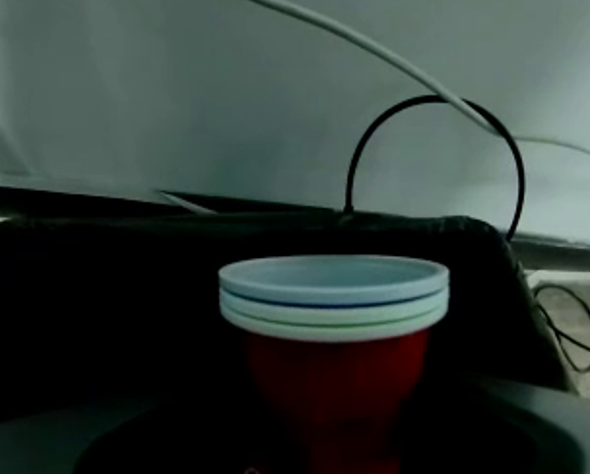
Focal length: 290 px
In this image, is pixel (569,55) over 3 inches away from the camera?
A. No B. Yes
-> B
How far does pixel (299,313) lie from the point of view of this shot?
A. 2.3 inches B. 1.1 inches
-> A
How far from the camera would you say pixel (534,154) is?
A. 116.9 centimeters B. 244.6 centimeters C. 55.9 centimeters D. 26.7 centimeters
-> D
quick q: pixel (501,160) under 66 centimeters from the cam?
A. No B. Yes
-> B
